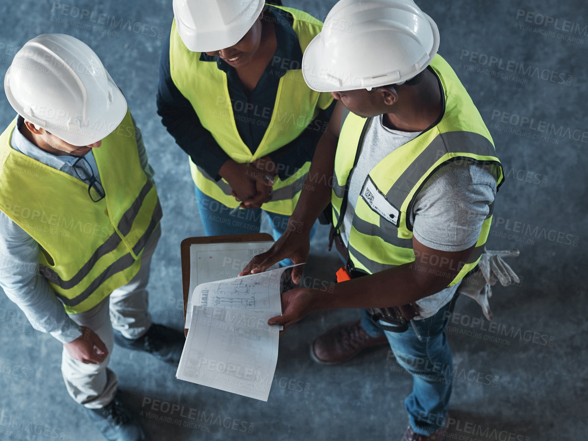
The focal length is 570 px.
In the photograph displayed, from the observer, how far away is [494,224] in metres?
3.50

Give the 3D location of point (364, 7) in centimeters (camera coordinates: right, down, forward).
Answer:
(19, -58, 157)

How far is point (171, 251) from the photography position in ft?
11.3

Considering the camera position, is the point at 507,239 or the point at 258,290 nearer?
the point at 258,290

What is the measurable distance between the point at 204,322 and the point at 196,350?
9 cm

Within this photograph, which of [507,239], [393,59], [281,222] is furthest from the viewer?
[507,239]

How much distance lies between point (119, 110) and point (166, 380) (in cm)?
179

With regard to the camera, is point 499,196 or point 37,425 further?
point 499,196

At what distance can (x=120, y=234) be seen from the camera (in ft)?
7.17

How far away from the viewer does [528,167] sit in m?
3.66

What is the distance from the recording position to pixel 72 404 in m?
3.02

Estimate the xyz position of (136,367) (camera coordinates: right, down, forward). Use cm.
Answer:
(-89, 83, 312)

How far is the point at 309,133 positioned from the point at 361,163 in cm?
55

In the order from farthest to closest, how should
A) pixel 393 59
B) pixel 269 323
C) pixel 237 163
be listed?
pixel 237 163, pixel 269 323, pixel 393 59

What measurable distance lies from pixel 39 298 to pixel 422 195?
137 centimetres

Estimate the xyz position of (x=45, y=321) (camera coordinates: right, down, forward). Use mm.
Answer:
(-929, 377, 2054)

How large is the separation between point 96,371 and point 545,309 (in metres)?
2.44

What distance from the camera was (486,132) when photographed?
1.74 m

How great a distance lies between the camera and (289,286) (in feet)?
7.09

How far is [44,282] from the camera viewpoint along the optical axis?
2.04 meters

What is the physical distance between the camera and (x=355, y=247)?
2.15 meters

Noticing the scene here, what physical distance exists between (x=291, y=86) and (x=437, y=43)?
61 centimetres

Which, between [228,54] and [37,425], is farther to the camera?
[37,425]
